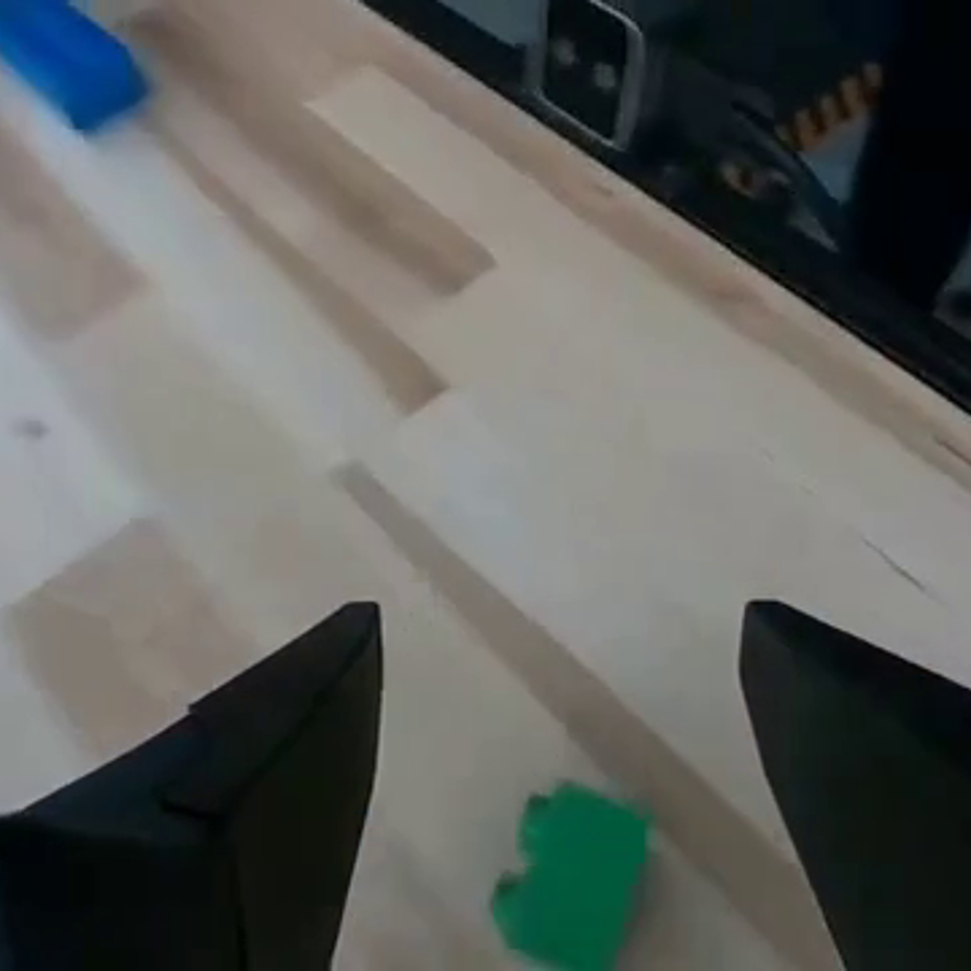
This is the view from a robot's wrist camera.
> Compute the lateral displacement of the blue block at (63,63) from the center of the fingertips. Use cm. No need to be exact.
The left/right gap between the gripper fingers and the blue block at (63,63) measures 17cm left.
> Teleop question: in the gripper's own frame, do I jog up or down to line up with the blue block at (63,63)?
For pointing at the blue block at (63,63), the required vertical shift in gripper coordinates is up.
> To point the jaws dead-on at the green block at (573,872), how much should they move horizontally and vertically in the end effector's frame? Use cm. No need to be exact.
The sideways and vertical offset from the gripper's axis to the green block at (573,872) is 1cm right and 7cm down.
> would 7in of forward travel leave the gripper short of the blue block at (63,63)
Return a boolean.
true
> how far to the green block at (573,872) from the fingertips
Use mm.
The green block at (573,872) sits 77mm from the gripper's fingertips.
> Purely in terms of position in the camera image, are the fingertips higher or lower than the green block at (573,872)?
In the camera image, the fingertips appear higher than the green block at (573,872).
